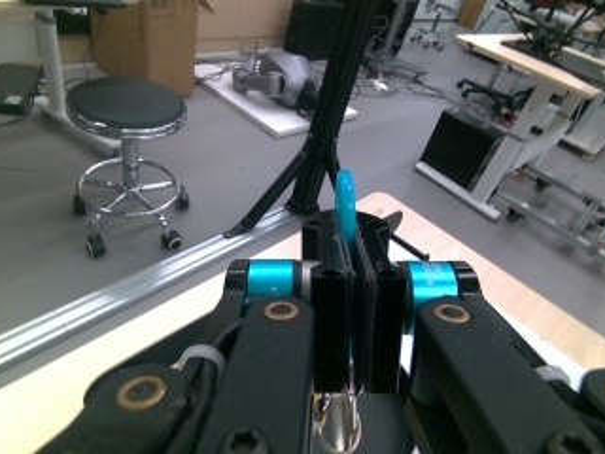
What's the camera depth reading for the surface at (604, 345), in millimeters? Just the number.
574
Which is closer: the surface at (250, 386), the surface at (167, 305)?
surface at (250, 386)
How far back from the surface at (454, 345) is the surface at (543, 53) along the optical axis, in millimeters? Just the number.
1758
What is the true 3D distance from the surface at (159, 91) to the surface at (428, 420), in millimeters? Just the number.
1319
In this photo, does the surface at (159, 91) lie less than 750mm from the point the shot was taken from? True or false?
false
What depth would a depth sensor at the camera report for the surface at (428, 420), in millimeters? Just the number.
72
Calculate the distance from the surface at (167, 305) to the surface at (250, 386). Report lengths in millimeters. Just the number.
434
